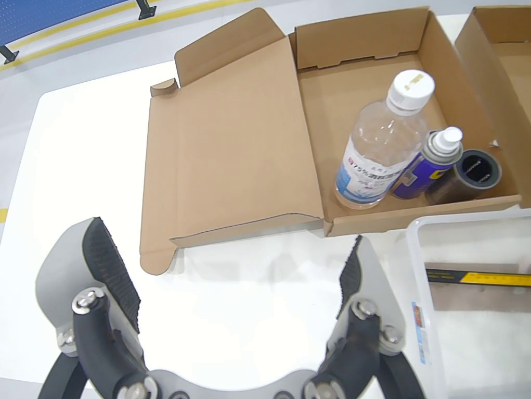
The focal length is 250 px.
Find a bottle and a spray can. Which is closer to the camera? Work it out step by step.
Bottle: at (390, 129), depth ~ 21.2 cm
Spray can: at (441, 150), depth ~ 24.6 cm
Compare the depths: 21.2 < 24.6
Closer: bottle
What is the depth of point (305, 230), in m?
0.353
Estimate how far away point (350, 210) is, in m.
0.345
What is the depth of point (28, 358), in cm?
37.9
